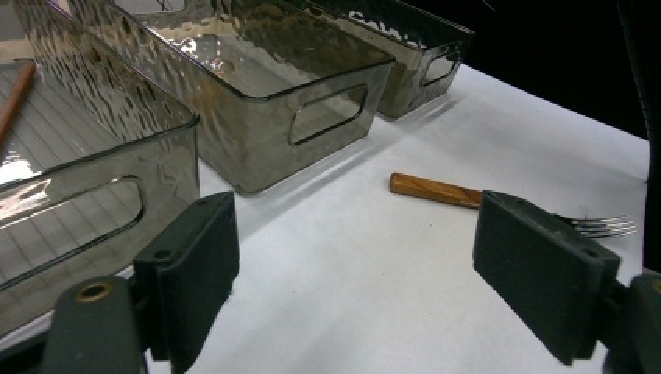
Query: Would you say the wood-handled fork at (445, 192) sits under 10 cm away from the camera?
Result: no
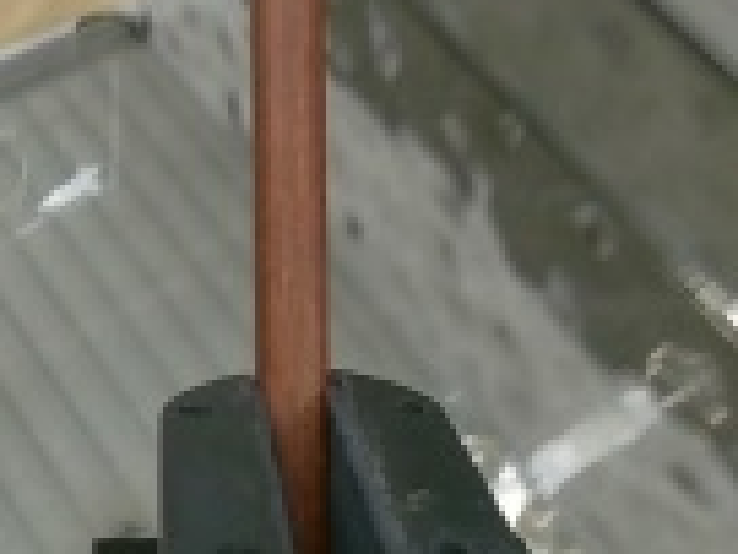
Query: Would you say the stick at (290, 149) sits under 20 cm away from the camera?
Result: yes
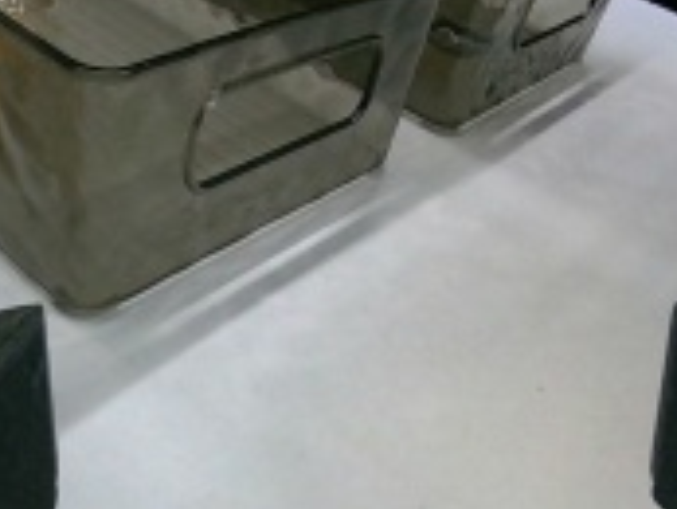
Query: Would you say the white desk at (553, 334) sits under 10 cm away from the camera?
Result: no
